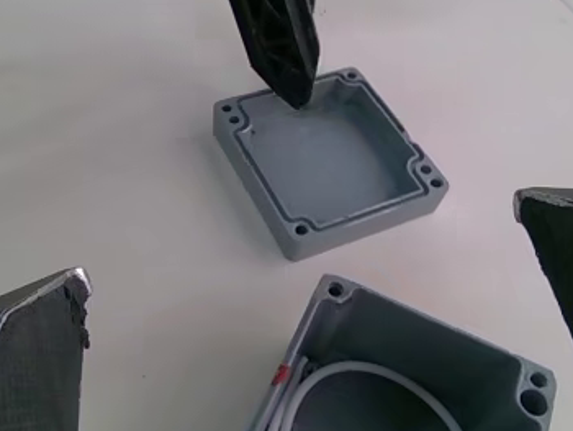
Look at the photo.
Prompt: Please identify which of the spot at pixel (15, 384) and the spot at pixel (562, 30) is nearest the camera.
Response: spot at pixel (15, 384)

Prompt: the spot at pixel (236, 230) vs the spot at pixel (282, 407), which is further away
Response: spot at pixel (236, 230)

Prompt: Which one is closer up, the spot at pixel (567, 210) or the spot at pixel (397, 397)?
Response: spot at pixel (567, 210)

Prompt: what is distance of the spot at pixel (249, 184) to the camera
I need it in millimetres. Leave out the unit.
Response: 261

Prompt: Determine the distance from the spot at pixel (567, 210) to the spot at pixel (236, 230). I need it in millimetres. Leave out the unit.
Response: 171

